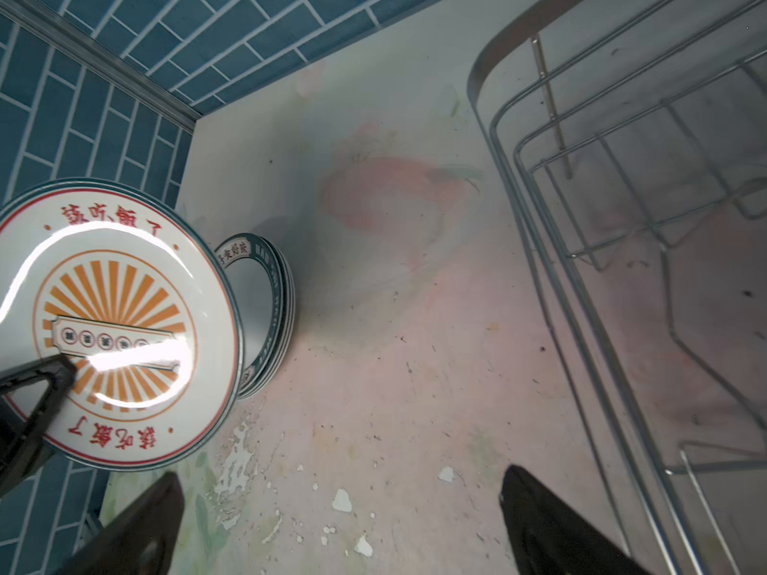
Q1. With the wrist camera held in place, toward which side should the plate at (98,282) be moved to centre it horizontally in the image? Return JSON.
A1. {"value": "right"}

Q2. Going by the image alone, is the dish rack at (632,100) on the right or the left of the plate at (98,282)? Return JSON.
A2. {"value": "right"}

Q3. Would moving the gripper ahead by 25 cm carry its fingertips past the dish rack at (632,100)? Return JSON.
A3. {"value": true}

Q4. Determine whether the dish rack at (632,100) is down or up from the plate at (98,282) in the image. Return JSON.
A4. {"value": "up"}

